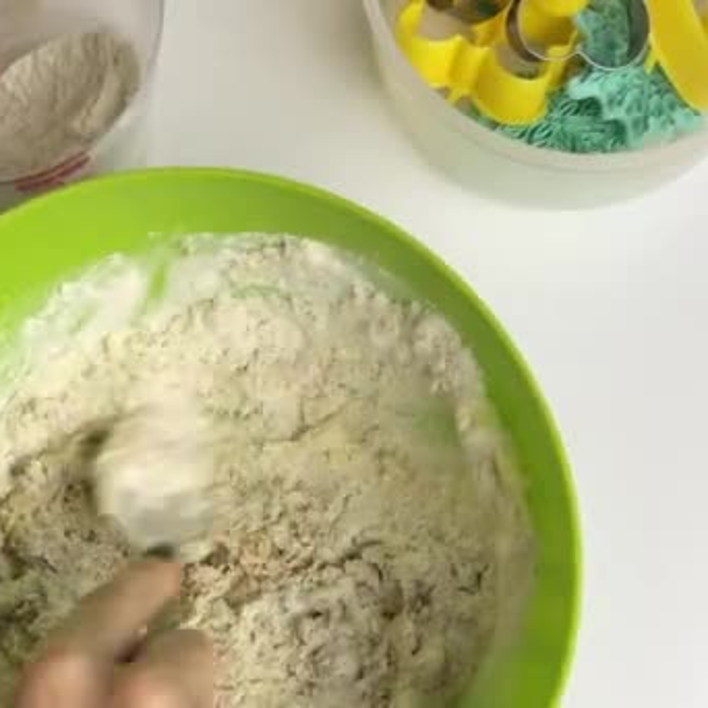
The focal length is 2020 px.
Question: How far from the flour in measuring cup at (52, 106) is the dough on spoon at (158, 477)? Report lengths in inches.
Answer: 5.1 inches

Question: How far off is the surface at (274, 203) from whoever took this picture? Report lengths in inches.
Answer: 25.2 inches

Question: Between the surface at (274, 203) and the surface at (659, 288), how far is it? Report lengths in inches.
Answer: 5.4 inches

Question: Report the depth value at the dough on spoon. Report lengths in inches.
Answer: 26.9 inches

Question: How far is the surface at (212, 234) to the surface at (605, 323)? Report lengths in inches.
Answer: 5.3 inches

